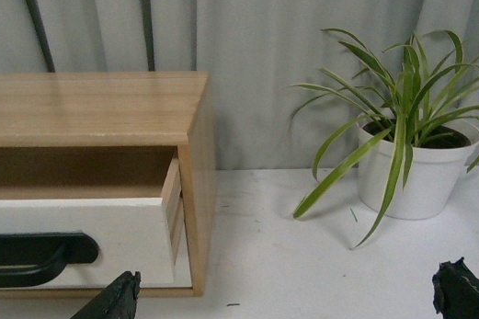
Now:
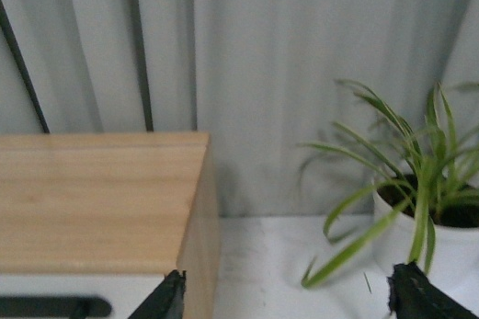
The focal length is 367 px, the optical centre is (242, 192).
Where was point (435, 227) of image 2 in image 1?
[412, 148]
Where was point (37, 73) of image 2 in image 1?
[49, 14]
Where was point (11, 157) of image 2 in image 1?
[24, 85]
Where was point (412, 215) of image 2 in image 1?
[391, 141]
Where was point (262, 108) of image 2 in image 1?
[256, 55]
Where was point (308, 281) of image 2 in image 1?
[299, 208]
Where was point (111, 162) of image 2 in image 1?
[120, 87]
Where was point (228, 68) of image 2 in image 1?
[226, 15]
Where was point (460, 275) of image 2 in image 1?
[437, 203]
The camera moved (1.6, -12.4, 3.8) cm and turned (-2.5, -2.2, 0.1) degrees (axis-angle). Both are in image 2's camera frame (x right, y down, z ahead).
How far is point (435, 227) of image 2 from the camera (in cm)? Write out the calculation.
Same point in image 1: (412, 148)
Lens distortion: small
With the camera's turn undone = (412, 148) rotated by (2.5, 2.2, -0.1) degrees = (430, 130)
Parallax in y = 130 − 227 = -97 px
Pixels from centre = 130 − 192 = -62 px
Depth = (focal length × move down − pixels from centre × move ahead) / parallax = (367 × (-12.4) − (-62) × 3.8) / (-97) = (-4550.8 − (-235.6)) / (-97) = -4315.2 / (-97) = 44.5 cm
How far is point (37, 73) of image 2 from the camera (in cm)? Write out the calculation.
Same point in image 1: (49, 14)
Lens distortion: small
With the camera's turn undone = (49, 14) rotated by (2.5, 2.2, -0.1) degrees = (62, -2)
Parallax in y = -2 − 73 = -75 px
Pixels from centre = -2 − 192 = -194 px
Depth = (focal length × move down − pixels from centre × move ahead) / parallax = (367 × (-12.4) − (-194) × 3.8) / (-75) = (-4550.8 − (-737.2)) / (-75) = -3813.6 / (-75) = 50.8 cm
